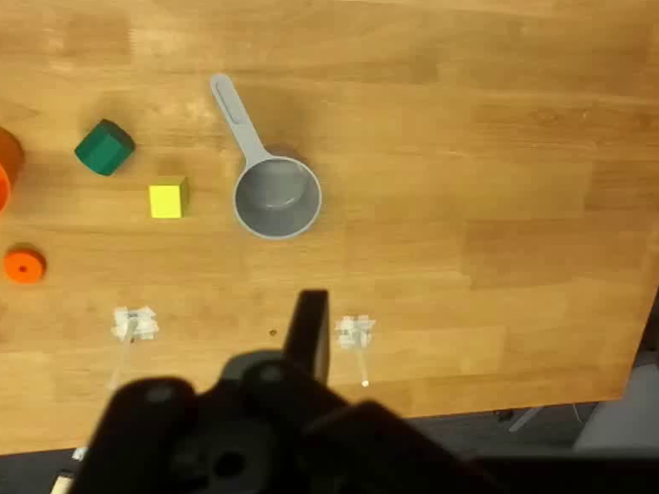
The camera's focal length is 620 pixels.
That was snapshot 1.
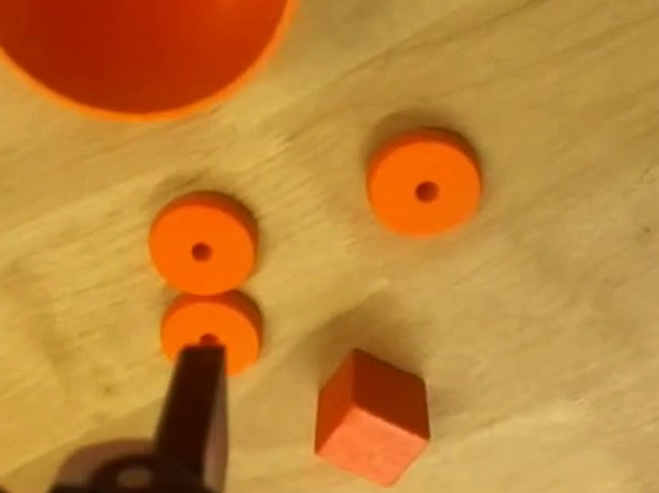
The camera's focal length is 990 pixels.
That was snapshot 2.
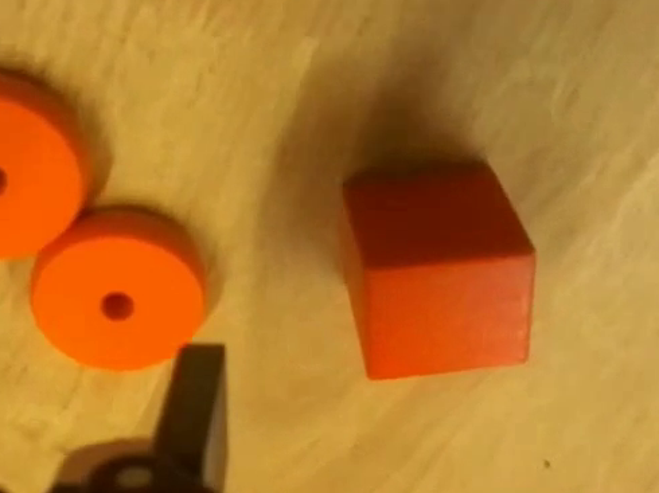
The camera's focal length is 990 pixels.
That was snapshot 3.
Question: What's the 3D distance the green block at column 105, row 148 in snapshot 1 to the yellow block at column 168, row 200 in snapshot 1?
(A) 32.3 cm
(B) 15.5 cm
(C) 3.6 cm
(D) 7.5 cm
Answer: (D) 7.5 cm

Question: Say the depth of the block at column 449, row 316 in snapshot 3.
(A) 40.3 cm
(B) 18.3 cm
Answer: (B) 18.3 cm

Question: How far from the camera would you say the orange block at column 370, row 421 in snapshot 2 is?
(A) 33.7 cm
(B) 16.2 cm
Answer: (A) 33.7 cm

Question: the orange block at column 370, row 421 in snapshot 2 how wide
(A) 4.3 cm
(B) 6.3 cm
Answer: (A) 4.3 cm

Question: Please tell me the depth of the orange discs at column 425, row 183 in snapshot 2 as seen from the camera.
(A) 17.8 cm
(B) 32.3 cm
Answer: (B) 32.3 cm

